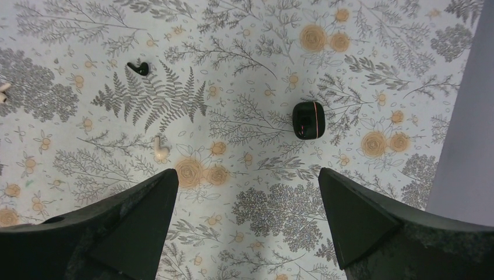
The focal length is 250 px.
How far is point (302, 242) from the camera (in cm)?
37.9
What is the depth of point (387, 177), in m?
0.385
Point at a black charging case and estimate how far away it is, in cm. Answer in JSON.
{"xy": [307, 120], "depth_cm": 34.6}
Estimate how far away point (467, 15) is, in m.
0.382
